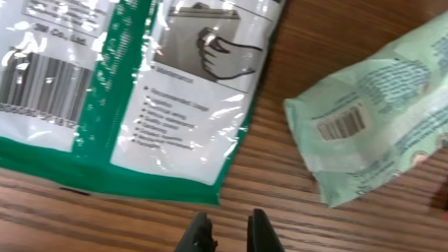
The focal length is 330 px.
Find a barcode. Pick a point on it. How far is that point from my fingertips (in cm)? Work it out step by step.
Where the fingertips would meet: at (228, 230), depth ≈ 9.5 cm
Barcode: at (44, 83), depth ≈ 15.5 cm
Forward = object depth − fingertip depth = 15.5 − 9.5 = 6.0 cm
Right of the fingertips ≈ -8.7 cm
Down from the fingertips ≈ -4.8 cm
Straight-line distance = √(forward² + right² + down²) = √(6.0² + (-8.7)² + (-4.8)²) = 11.6 cm
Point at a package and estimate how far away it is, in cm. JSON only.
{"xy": [134, 12], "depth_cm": 15.5}
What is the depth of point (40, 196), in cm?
18.5
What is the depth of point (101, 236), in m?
0.199
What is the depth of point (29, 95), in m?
0.155
